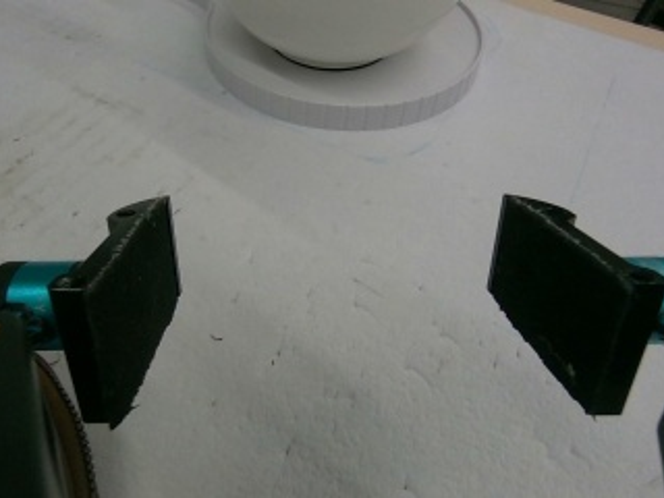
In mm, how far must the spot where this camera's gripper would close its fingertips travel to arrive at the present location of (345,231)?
85

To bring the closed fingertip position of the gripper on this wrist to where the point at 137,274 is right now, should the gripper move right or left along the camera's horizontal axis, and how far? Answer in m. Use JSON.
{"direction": "left", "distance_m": 0.038}

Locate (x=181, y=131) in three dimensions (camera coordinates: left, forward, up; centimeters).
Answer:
(7.7, 22.5, 6.0)

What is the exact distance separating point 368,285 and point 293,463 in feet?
0.23

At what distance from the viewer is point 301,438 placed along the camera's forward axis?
5.69 inches

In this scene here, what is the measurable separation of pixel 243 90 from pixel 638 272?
0.685ft

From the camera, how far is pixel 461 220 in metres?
0.20

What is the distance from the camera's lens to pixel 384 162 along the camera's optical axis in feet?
0.73

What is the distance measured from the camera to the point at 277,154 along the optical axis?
221 mm

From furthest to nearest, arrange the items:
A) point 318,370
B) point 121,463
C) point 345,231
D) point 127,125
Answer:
point 127,125 → point 345,231 → point 318,370 → point 121,463

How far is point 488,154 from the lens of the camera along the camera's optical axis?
23.3cm

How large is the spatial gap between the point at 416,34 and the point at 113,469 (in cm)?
22.7

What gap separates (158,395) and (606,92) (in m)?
0.29

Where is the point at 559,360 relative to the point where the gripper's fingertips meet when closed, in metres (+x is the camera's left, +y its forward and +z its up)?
(-0.044, -0.022, -0.015)

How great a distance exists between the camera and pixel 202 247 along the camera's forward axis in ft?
0.61

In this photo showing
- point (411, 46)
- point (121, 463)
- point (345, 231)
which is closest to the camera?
point (121, 463)

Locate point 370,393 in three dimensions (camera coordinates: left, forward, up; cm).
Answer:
(-1.3, 15.6, -4.9)

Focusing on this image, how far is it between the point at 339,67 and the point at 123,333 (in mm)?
202

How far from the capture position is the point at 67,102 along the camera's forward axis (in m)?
0.23

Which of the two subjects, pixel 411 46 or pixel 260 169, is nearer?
pixel 260 169

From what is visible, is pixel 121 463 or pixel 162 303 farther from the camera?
pixel 121 463

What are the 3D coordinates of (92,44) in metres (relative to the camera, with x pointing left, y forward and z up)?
(0.148, 0.266, 0.126)

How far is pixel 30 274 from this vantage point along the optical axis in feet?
0.26

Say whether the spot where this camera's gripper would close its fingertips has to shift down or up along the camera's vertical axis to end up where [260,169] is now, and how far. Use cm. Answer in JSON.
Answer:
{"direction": "up", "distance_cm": 4.5}

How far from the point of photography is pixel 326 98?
0.753 feet

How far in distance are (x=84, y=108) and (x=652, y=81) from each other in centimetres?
32.8

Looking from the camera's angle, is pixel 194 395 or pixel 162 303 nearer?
pixel 162 303
